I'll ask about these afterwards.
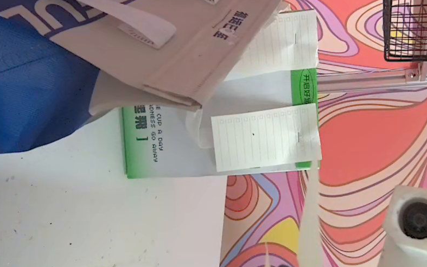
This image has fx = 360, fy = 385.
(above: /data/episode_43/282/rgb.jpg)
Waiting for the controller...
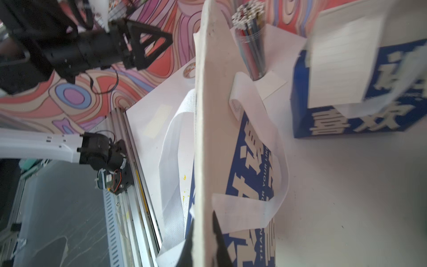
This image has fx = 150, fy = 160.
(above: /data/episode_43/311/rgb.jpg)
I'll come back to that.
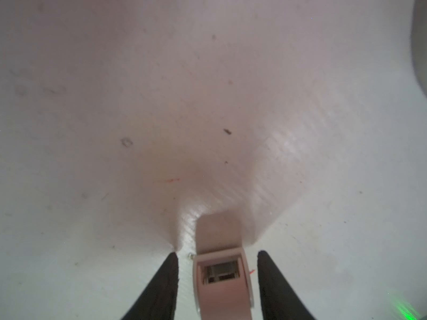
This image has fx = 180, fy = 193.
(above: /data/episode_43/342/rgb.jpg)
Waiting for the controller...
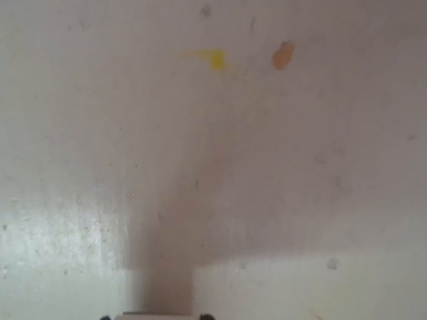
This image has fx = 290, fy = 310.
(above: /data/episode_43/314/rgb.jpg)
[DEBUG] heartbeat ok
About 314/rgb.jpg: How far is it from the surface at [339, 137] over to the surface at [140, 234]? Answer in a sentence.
Between the surface at [339, 137] and the surface at [140, 234], the distance is 77 mm.
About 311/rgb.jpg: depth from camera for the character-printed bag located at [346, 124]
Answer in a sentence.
The camera sees the character-printed bag located at [346, 124] at a depth of 310 mm.
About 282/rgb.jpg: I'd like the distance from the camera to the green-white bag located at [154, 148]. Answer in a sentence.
Relative to the camera, the green-white bag located at [154, 148] sits at a depth of 519 mm.
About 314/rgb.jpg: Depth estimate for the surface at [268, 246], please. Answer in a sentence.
From where the picture was taken, the surface at [268, 246] is about 116 mm away.
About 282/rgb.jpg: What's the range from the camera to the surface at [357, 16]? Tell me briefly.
The depth at the surface at [357, 16] is 614 mm.
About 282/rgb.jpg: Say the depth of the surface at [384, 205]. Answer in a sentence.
The camera sees the surface at [384, 205] at a depth of 710 mm.
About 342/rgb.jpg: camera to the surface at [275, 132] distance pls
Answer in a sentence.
Measured from the camera, the surface at [275, 132] is 83 mm away.
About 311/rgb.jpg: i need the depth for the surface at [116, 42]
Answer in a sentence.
The distance between the lens and the surface at [116, 42] is 264 mm.
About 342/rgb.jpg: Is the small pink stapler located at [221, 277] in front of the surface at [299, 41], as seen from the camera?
No
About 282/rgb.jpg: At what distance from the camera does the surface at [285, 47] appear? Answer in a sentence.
Seen from the camera, the surface at [285, 47] lies at a depth of 469 mm.
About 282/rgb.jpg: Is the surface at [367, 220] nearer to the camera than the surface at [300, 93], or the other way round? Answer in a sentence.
Looking at the surface at [300, 93] and the surface at [367, 220], the camera sits closer to the surface at [300, 93].
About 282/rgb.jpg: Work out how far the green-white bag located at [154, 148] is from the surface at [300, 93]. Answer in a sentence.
The green-white bag located at [154, 148] and the surface at [300, 93] are 209 mm apart.
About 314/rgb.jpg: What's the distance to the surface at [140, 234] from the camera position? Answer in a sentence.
From where the picture was taken, the surface at [140, 234] is about 105 mm away.
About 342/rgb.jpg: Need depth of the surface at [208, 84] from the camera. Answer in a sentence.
From where the picture was taken, the surface at [208, 84] is about 75 mm away.
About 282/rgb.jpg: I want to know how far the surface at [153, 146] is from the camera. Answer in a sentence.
The surface at [153, 146] appears at a camera distance of 520 mm.
